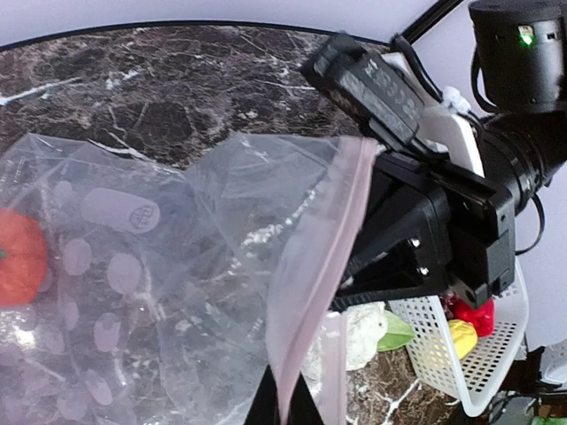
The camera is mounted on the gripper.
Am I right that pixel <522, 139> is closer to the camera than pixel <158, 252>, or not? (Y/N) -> Y
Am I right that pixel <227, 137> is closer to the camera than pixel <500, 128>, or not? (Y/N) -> N
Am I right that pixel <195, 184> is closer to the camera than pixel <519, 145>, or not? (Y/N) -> N
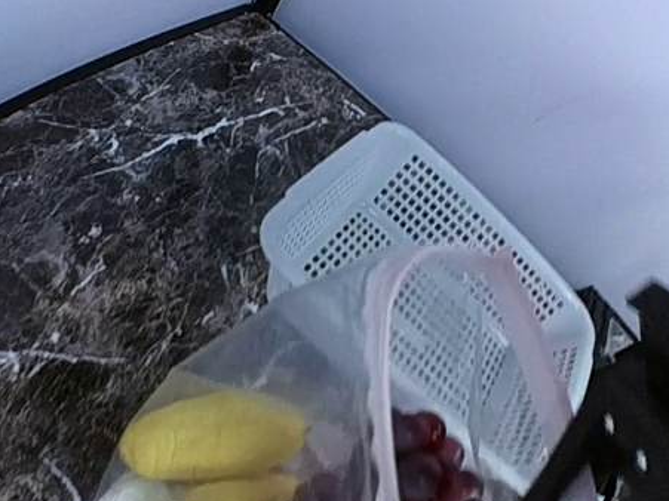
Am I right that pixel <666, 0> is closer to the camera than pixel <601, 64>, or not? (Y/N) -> Y
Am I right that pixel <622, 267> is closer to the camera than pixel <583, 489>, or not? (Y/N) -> N
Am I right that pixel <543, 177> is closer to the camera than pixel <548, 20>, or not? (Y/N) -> N
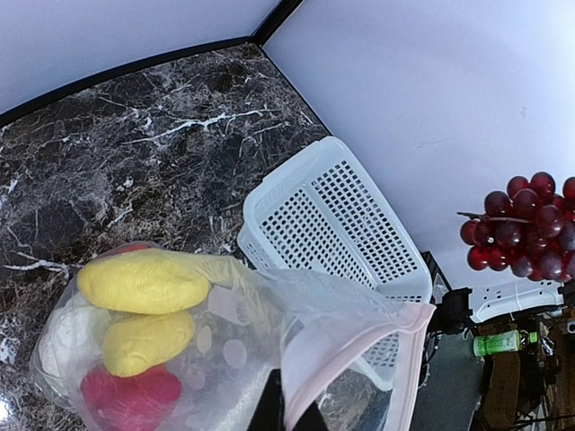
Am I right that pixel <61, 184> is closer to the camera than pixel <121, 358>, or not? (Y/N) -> N
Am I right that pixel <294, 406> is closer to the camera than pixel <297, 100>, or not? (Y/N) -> Y
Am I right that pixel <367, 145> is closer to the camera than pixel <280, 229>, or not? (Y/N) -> N
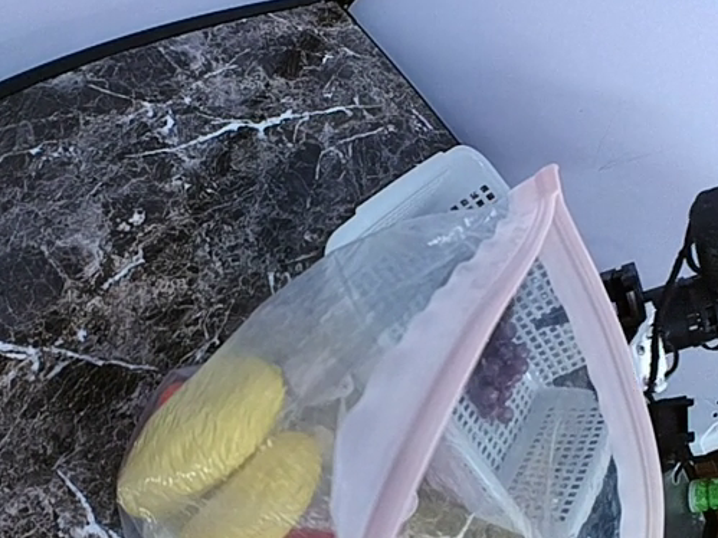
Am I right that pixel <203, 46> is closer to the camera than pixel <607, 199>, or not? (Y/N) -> Y
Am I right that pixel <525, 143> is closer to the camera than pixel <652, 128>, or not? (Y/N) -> N
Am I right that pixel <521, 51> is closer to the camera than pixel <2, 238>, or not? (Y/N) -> N
